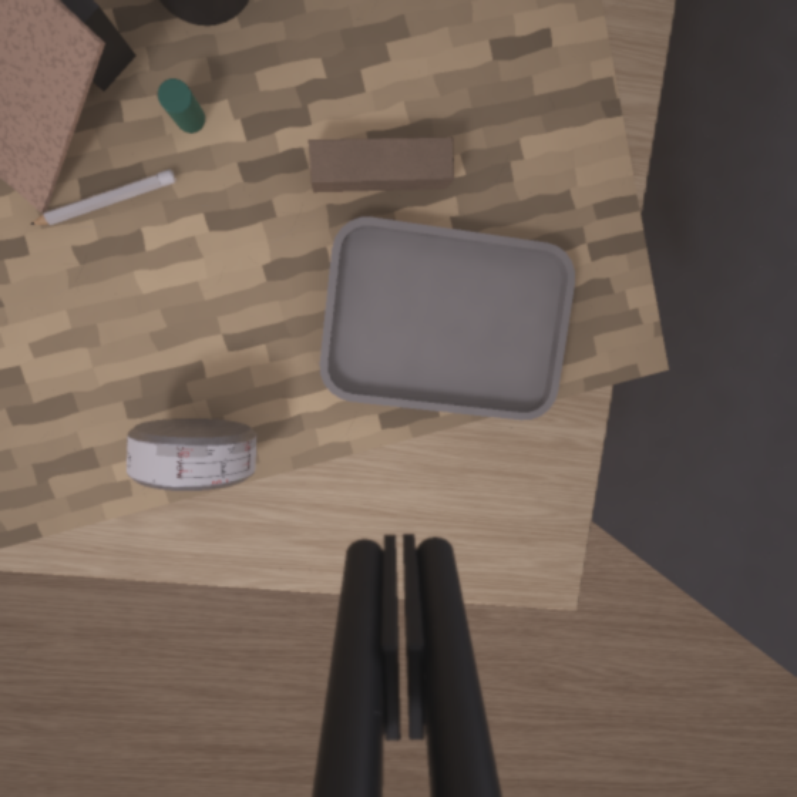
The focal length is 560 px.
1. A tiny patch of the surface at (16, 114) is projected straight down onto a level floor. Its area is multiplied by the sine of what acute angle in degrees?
56
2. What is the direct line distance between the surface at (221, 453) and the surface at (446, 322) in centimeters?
19.7
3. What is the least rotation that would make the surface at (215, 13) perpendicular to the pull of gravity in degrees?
90
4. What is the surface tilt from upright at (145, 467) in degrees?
61
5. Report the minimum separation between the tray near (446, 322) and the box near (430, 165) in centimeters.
2.2
